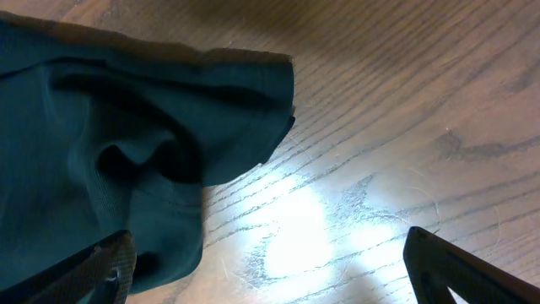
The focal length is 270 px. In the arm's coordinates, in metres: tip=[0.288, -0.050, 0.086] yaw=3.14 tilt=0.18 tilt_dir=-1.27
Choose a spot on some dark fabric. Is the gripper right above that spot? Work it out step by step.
Dark fabric: pixel (130, 130)
Going straight down, the gripper lands at: (275, 163)
Gap right in the image ≈ -0.097 m
Gap up in the image ≈ 0.024 m
Image right, in the arm's axes = (cos(yaw), sin(yaw)) = (cos(3.14), sin(3.14)) = (-1.000, 0.002)
Image up, in the arm's axes = (-sin(yaw), cos(yaw)) = (-0.002, -1.000)
Move = gap right × image right + gap up × image up = -0.097 × (-1.000, 0.002) + 0.024 × (-0.002, -1.000) = (0.097, -0.024) m
New position = tip + move = (0.288, -0.050) + (0.097, -0.024) = (0.385, -0.074) m
Length of the move = √(0.097² + (-0.024)²) = 0.100 m
Lined up (within 0.02 m)? 0.100 ≥ 0.02, so no
